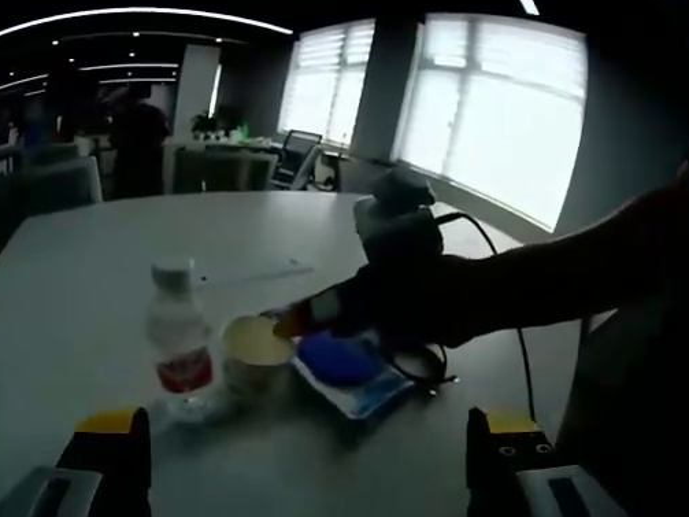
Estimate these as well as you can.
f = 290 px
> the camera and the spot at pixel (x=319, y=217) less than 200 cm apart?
yep
